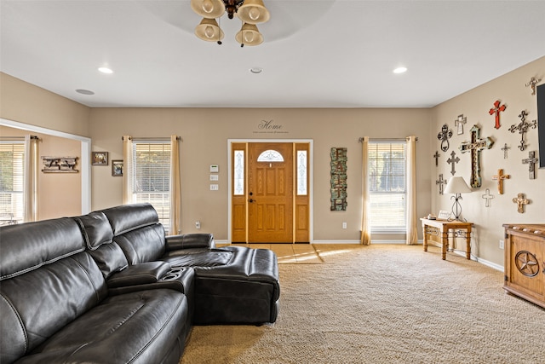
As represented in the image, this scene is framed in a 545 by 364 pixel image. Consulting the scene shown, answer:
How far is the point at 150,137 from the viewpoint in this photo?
5.43 m

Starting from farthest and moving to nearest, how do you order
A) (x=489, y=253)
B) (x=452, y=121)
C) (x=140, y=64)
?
1. (x=452, y=121)
2. (x=489, y=253)
3. (x=140, y=64)

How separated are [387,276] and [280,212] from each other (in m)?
2.45

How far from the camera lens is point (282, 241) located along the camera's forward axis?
219 inches

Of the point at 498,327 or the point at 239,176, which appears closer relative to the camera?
the point at 498,327

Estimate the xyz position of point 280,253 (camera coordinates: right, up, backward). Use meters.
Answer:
(0.14, -1.27, -4.81)

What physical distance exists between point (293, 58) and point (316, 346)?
9.89 feet

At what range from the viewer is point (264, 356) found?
6.50 ft

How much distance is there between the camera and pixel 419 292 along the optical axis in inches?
123

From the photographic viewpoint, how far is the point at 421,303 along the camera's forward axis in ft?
9.37

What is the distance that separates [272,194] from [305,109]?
1.85m

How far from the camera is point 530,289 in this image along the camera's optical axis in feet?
9.17

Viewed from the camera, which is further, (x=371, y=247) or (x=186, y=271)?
(x=371, y=247)

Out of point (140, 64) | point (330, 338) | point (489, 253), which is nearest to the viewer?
point (330, 338)

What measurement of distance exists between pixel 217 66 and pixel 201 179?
8.21 feet

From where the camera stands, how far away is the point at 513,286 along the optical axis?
2982mm

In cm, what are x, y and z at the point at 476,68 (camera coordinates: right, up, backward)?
(269, 150, -359)

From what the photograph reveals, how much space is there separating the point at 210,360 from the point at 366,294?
188 centimetres

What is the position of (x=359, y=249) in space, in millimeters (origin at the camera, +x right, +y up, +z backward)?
(1623, -1251, -5051)

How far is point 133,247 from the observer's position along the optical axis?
252 centimetres

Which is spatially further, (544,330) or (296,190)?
(296,190)

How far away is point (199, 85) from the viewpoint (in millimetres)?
4215

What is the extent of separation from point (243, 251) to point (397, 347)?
1.72 m
